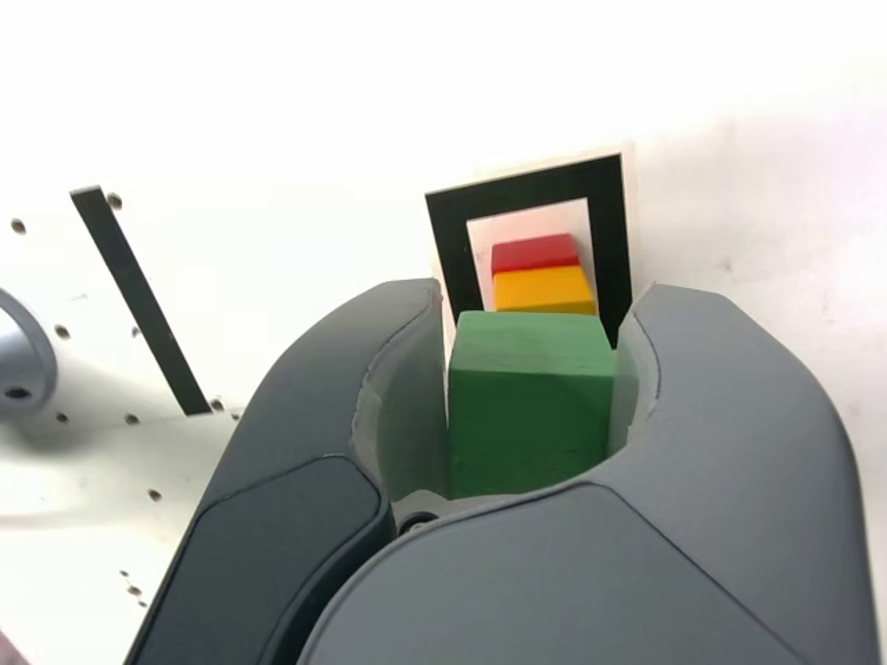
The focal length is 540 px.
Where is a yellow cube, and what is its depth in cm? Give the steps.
Position in the image: (546, 290)
Edge pixels: (494, 290), (591, 290)
Size in the image = 591 - 494 = 97 px
Real size ≈ 4.2 cm
Distance from the camera = focal length × real size / size in the image = 540 × 4.2 / 97 = 23.4 cm
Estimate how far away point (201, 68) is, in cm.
25.8
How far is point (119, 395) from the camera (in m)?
0.351
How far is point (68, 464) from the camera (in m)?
0.384
